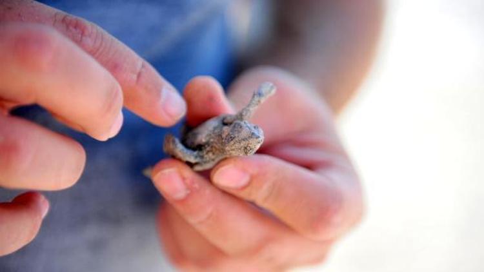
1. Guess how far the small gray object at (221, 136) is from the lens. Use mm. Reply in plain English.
Approximately 239 millimeters.
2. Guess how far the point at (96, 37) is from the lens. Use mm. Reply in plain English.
Approximately 208 millimeters.
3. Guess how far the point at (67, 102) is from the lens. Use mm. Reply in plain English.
Approximately 193 millimeters.
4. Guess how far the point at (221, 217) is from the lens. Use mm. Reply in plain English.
Approximately 264 millimeters.
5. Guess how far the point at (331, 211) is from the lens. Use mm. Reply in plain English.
Approximately 263 millimeters.
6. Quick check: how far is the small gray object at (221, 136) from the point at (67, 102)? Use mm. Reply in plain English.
I'd say 61 millimeters.
